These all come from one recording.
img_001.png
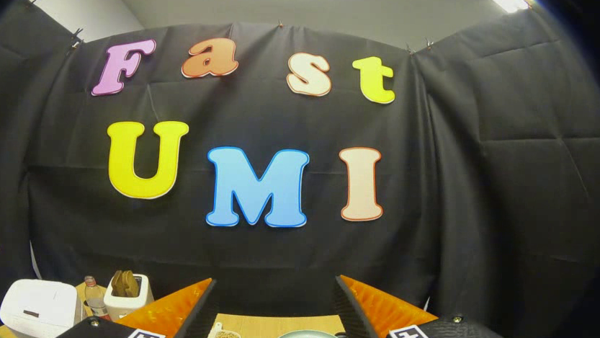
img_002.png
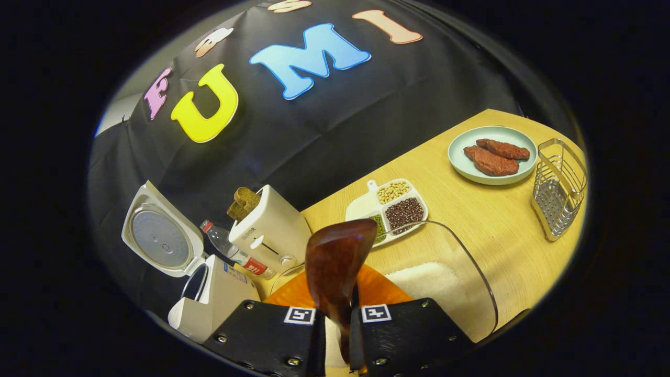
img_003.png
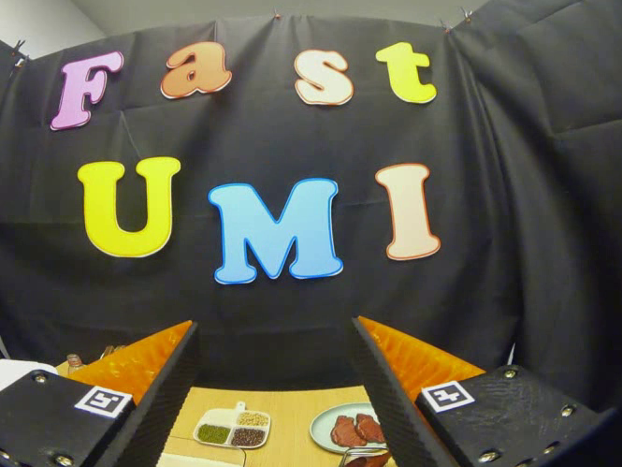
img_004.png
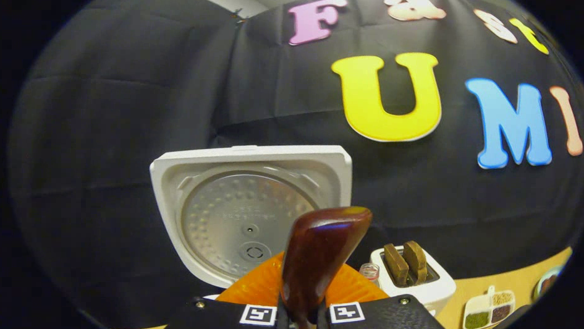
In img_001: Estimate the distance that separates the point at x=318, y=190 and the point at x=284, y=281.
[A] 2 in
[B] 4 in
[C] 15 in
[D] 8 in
[C]

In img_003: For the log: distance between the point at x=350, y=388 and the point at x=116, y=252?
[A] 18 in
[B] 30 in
[B]

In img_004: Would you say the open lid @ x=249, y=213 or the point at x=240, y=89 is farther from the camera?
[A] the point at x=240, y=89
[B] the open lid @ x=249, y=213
[A]

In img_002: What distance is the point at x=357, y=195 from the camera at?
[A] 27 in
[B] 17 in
[B]

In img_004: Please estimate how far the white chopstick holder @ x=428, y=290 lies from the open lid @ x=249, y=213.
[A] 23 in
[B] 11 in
[B]

